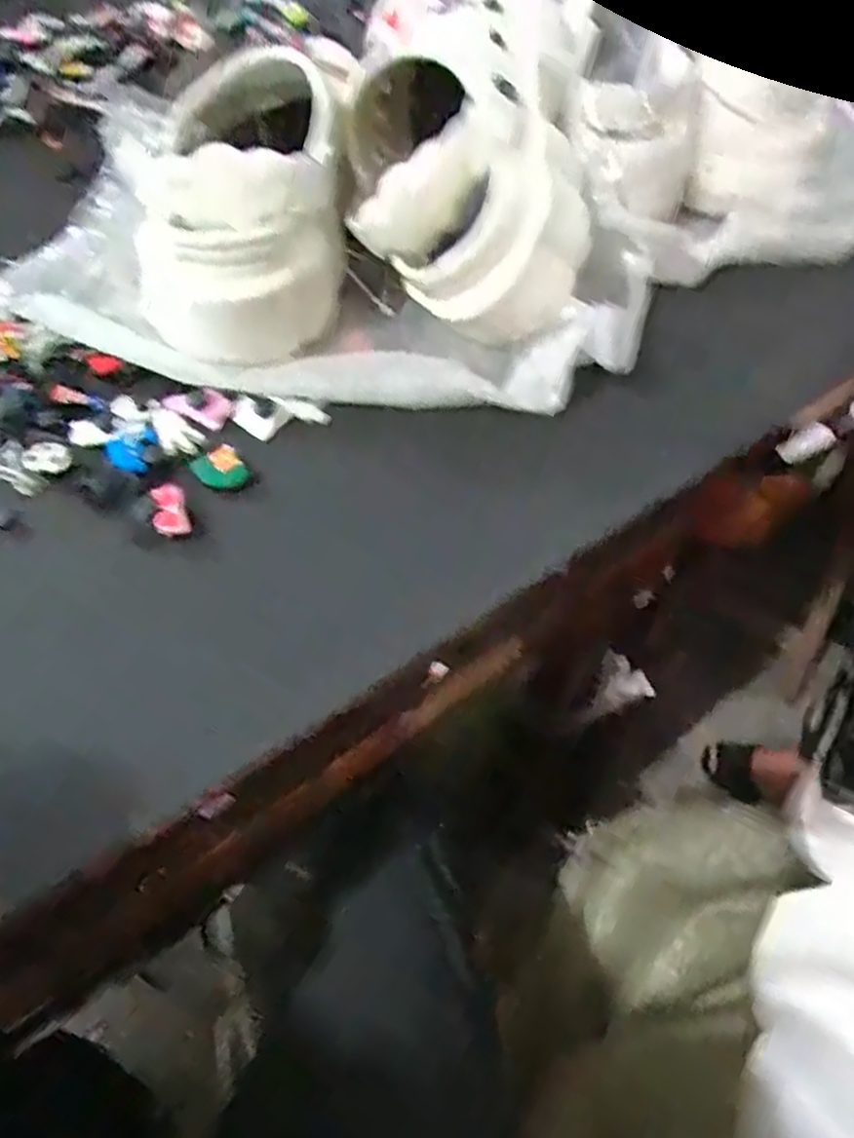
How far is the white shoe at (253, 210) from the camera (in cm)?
40.9
